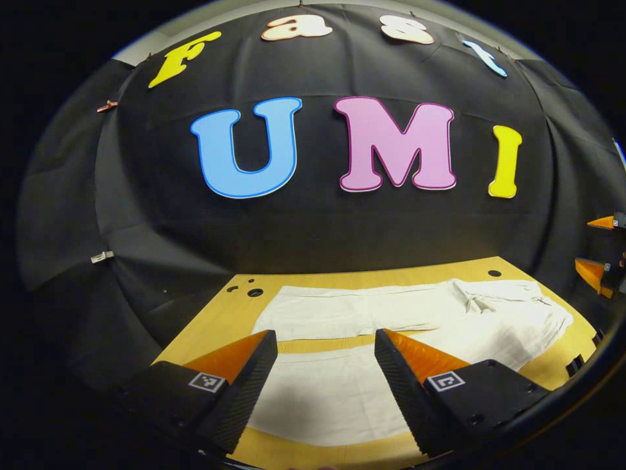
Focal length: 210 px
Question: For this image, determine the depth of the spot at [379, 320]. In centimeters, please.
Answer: Its depth is about 42.7 cm.

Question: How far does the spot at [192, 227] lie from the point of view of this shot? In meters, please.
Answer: I'd estimate 0.623 m.

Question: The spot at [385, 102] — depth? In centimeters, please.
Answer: Depth: 42.3 cm.

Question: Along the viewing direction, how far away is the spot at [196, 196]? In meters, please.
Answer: It's 0.572 m away.

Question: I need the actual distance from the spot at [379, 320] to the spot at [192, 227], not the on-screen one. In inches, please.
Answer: ~25.4 in

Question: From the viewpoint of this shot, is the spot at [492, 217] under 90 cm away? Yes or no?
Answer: yes

